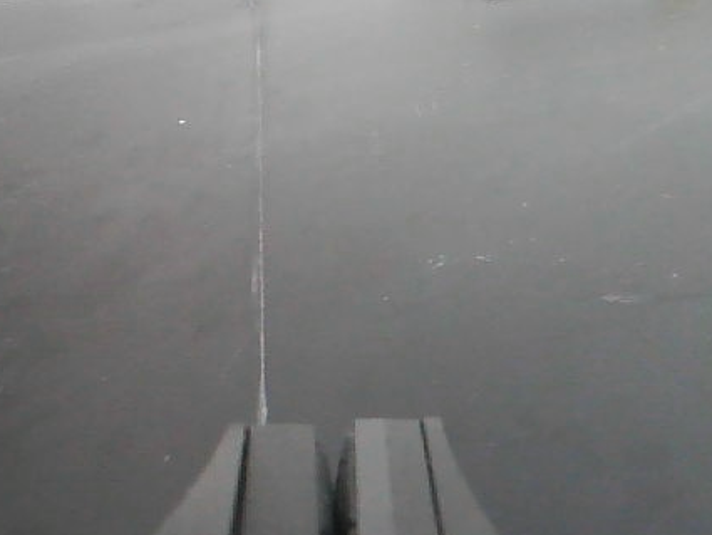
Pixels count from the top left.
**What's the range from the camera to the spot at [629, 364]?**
Approximately 30.8 cm

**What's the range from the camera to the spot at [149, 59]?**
Approximately 62.5 cm

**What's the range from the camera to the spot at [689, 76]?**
Approximately 49.1 cm

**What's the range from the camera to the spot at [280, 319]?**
Approximately 35.2 cm

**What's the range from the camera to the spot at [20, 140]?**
Approximately 53.2 cm

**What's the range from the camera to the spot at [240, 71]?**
Approximately 58.4 cm

